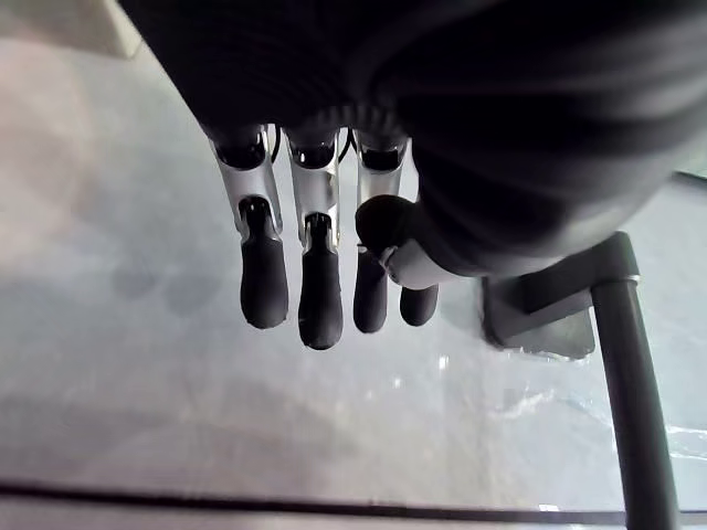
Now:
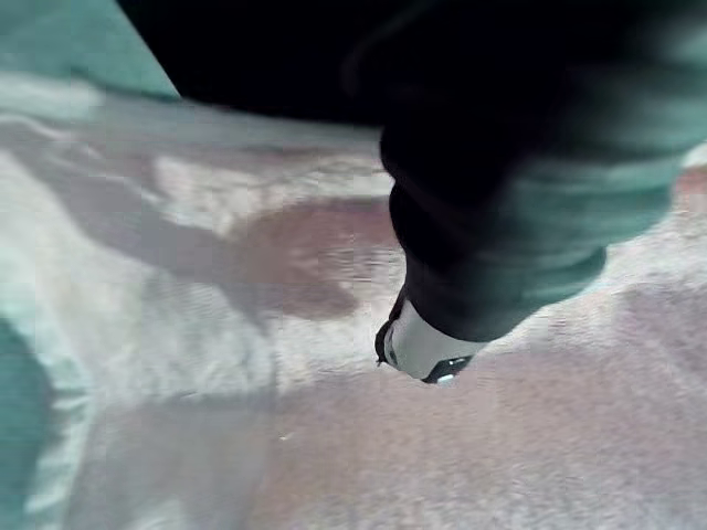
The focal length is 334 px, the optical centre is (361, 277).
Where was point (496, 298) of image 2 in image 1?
on the gripper
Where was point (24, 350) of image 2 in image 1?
out of view
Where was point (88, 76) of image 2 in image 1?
out of view
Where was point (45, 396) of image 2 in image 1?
out of view
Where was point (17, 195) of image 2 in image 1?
out of view
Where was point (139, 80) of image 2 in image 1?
out of view
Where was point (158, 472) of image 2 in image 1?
out of view
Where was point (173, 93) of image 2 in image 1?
out of view
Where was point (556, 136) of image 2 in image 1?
on the gripper
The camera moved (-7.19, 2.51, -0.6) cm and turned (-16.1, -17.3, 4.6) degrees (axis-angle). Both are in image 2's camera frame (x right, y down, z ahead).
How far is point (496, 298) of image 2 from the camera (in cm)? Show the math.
In image 1: it moves with the camera, so can't triangulate
Depth ≈ 7.2 cm
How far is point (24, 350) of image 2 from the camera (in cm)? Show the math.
In image 1: out of view, so can't triangulate
Depth ≈ 13.6 cm
